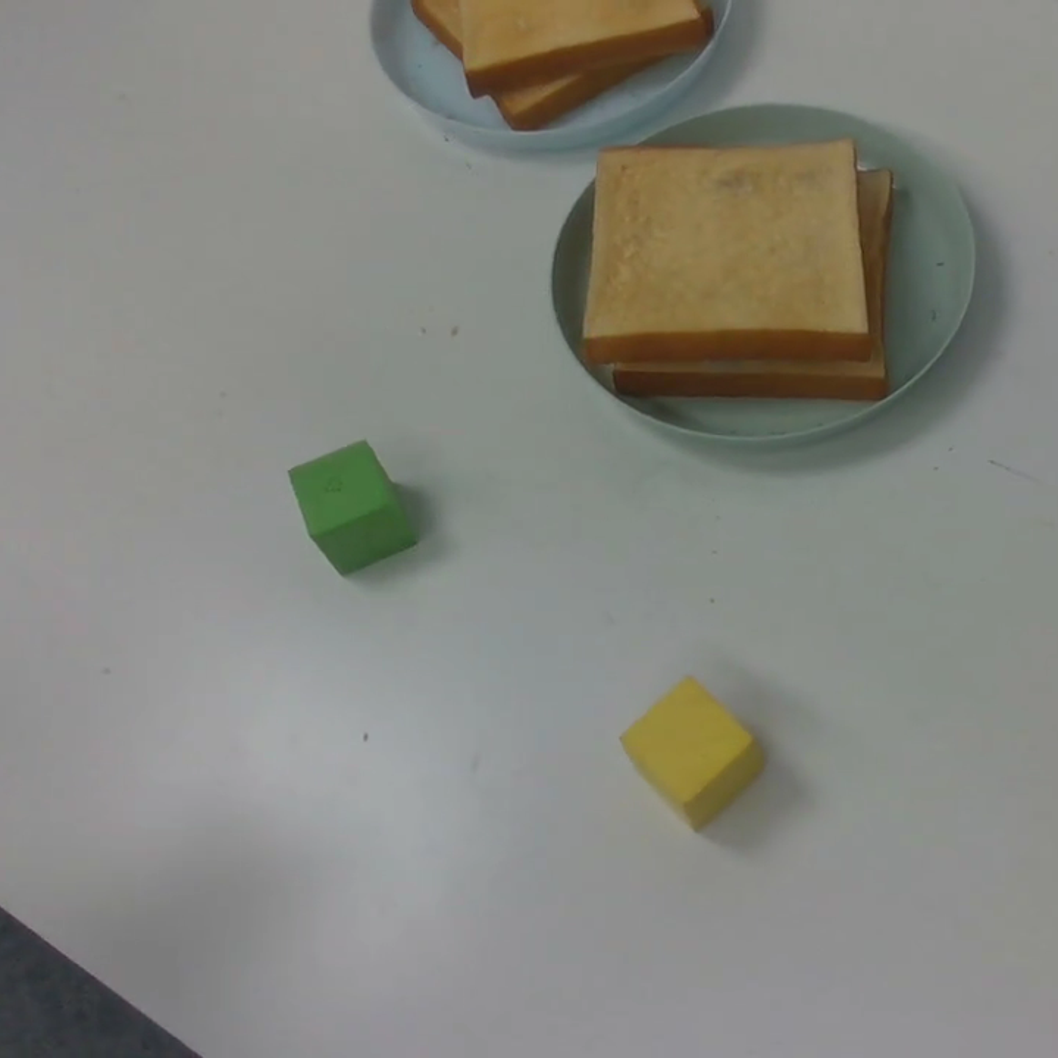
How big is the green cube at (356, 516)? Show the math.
Actual size ≈ 4.8 cm
Opposite edges: (329, 453), (377, 562)
Size in the image = sqrt((377 - 329)^2 + (562 - 453)^2) = 119 px
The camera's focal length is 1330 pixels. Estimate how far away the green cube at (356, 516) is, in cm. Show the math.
Depth = focal length * actual size / size in the image = 1330 * 4.8 / 119 = 53.6 cm
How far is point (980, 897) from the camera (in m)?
0.47
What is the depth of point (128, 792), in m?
0.52
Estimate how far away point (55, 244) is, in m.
0.66
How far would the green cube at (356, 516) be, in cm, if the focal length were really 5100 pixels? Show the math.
Depth = focal length * actual size / size in the image = 5100 * 4.8 / 119 = 205.7 cm
